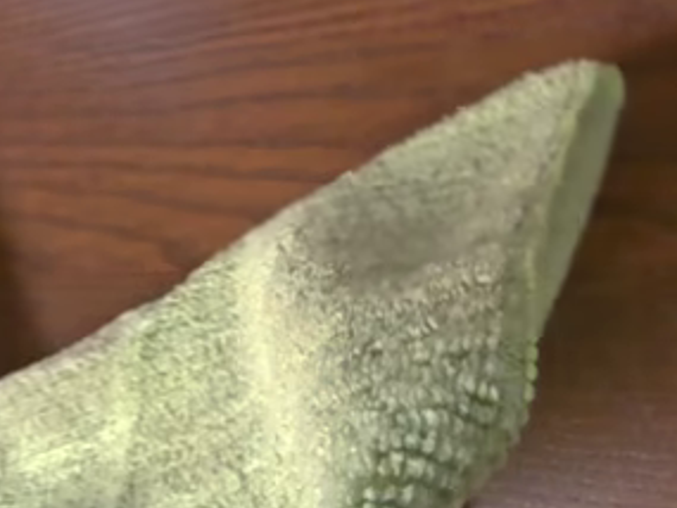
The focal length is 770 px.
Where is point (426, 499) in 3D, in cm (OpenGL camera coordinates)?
(1.1, -3.1, -9.4)

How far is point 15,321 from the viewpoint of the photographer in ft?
1.089

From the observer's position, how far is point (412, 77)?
0.798 feet

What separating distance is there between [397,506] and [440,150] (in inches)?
5.00

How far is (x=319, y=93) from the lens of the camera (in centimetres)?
26.2

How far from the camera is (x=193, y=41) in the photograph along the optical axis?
0.300 meters

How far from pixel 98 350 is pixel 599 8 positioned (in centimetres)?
19.0

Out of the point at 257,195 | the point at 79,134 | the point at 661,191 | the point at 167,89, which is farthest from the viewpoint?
the point at 79,134

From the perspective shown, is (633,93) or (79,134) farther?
(79,134)

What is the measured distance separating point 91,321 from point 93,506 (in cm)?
9.6

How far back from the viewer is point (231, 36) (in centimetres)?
29.0

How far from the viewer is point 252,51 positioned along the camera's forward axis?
28.3 cm

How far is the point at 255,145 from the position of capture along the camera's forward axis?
274 mm

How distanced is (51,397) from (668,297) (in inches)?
7.72

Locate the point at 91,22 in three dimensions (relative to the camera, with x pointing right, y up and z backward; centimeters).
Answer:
(-10.6, 9.9, -33.9)

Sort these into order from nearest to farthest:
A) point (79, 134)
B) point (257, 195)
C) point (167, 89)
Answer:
point (257, 195) → point (167, 89) → point (79, 134)

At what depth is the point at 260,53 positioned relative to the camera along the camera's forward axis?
0.919 ft

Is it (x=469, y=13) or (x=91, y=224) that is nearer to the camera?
(x=469, y=13)

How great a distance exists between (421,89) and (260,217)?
0.230ft

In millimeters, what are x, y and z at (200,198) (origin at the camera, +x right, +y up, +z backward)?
(-50, 20, -284)

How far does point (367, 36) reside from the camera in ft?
0.838

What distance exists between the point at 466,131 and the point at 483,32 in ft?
0.153

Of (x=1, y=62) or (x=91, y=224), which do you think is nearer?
(x=91, y=224)
